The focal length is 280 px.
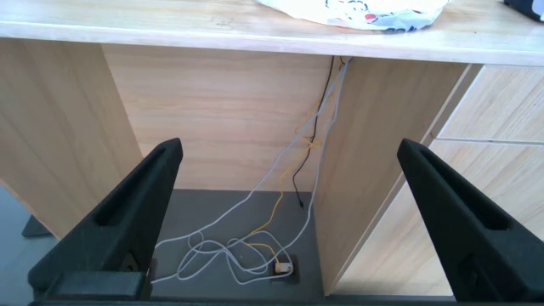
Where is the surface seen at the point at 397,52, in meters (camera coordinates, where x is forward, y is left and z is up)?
(0.344, -0.153, 0.130)

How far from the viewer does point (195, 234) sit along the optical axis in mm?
1173

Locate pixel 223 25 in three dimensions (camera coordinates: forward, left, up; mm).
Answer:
(348, 57, 164)

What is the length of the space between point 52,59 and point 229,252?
838 millimetres

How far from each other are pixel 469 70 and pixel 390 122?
8.45 inches

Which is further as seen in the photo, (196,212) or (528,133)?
(196,212)

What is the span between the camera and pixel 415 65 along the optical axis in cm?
50.9

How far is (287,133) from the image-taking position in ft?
3.544

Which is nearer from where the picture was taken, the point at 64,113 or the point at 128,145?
the point at 64,113

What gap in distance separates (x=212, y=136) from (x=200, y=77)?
0.813ft

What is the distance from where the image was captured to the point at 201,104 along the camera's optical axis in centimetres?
99.0

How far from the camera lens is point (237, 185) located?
4.270 feet

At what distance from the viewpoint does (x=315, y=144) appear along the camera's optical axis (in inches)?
43.44

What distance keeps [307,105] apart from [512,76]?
65.0 cm

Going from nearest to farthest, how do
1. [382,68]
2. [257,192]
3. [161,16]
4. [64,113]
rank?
[161,16], [382,68], [64,113], [257,192]

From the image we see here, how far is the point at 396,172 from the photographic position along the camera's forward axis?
56.4 cm

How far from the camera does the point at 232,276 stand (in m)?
1.083

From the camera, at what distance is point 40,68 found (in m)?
0.629

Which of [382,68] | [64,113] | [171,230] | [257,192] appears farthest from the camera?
[257,192]

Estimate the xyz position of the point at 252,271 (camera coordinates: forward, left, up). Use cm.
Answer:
(109.3, 6.8, -42.9)

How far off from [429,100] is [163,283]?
1.049 m

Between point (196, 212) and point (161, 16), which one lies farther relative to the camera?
point (196, 212)

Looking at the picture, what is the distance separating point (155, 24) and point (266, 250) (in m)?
0.966
